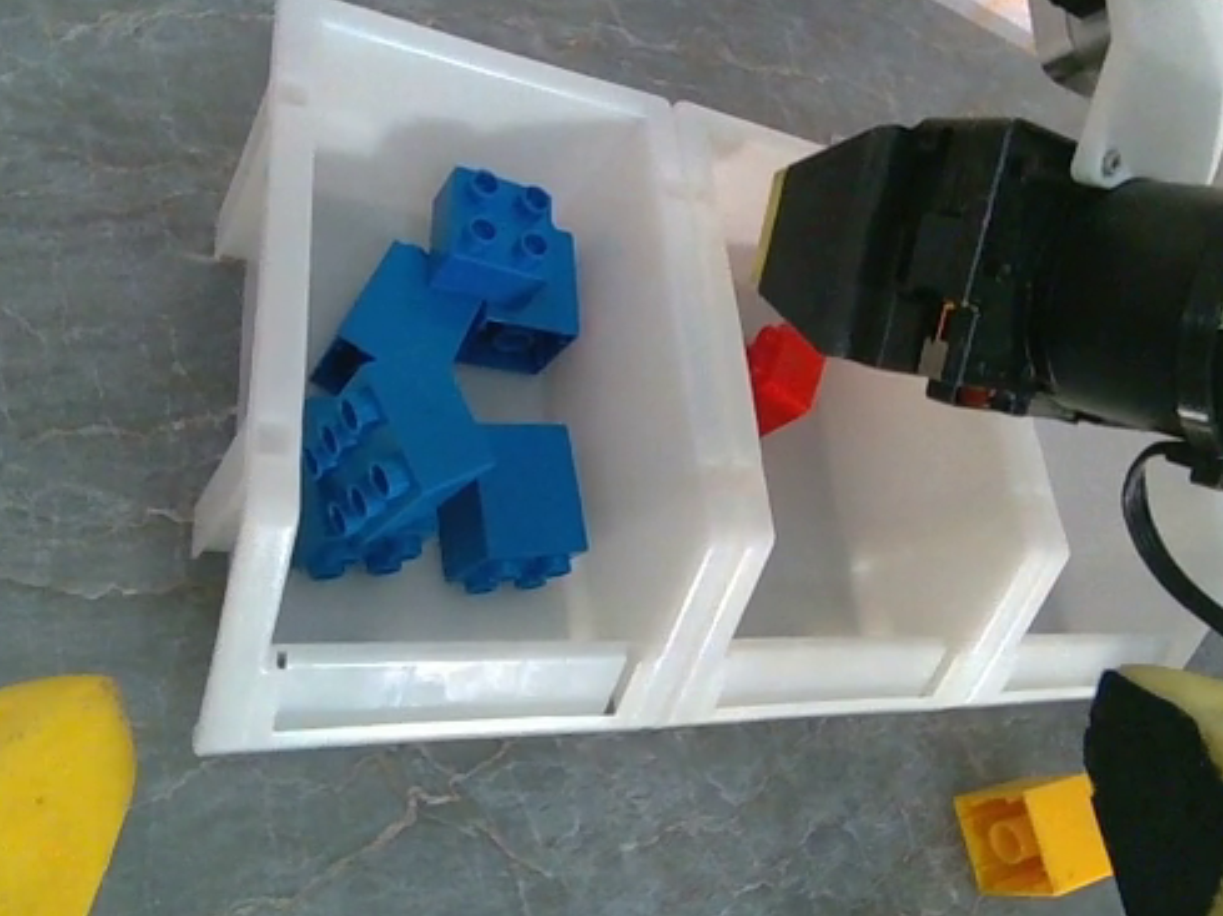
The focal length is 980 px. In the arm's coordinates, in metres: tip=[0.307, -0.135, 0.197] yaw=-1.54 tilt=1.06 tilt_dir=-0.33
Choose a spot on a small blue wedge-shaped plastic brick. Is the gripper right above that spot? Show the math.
Small blue wedge-shaped plastic brick: at (415, 320)
Where the gripper would land: (200, 828)
Offset right in the image ≈ 0.029 m
Offset up in the image ≈ 0.130 m
Image right, in the arm's axes = (cos(yaw), sin(yaw)) = (cos(-1.54), sin(-1.54)) = (0.031, -1.000)
Image up, in the arm's axes = (-sin(yaw), cos(yaw)) = (1.000, 0.031)
Move = offset right × image right + offset up × image up = 0.029 × (0.031, -1.000) + 0.130 × (1.000, 0.031) = (0.131, -0.025) m
Goal = tip + move = (0.307, -0.135) + (0.131, -0.025) = (0.438, -0.160) m
Distance to move = √(0.131² + (-0.025)²) = 0.133 m
Lined up (within 0.02 m)? 0.133 ≥ 0.02, so no
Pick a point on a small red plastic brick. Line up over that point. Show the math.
Small red plastic brick: at (787, 368)
Where the gripper would land: (200, 828)
Offset right in the image ≈ 0.162 m
Offset up in the image ≈ 0.147 m
Image right, in the arm's axes = (cos(yaw), sin(yaw)) = (cos(-1.54), sin(-1.54)) = (0.031, -1.000)
Image up, in the arm's axes = (-sin(yaw), cos(yaw)) = (1.000, 0.031)
Move = offset right × image right + offset up × image up = 0.162 × (0.031, -1.000) + 0.147 × (1.000, 0.031) = (0.152, -0.157) m
Goal = tip + move = (0.307, -0.135) + (0.152, -0.157) = (0.459, -0.292) m
Distance to move = √(0.152² + (-0.157)²) = 0.219 m
Already lined up (within 0.02 m)? 0.219 ≥ 0.02, so no
